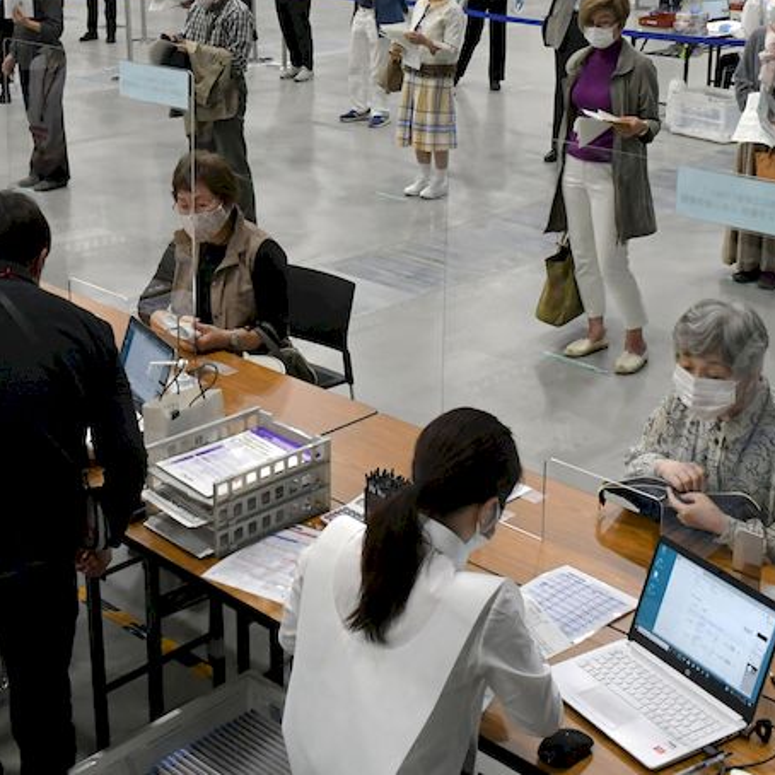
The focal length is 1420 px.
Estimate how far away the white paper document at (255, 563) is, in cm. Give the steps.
Edges: (301, 524), (264, 600)
True size ~ 20.8 cm
Apparent size = sqrt((301 - 264)**2 + (600 - 524)**2) = 85 px
Distance from the camera = focal length * true size / apparent size = 1420 * 20.8 / 85 = 347.5 cm
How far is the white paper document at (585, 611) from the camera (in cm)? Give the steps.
Edges: (540, 648), (635, 599)
True size ~ 24.9 cm
Apparent size = sqrt((635 - 540)**2 + (648 - 599)**2) = 107 px
Distance from the camera = focal length * true size / apparent size = 1420 * 24.9 / 107 = 330.4 cm
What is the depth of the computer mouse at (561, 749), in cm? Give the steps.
Edges: (537, 750), (593, 750)
True size ~ 10.9 cm
Apparent size = 593 - 537 = 56 px
Distance from the camera = focal length * true size / apparent size = 1420 * 10.9 / 56 = 276.4 cm
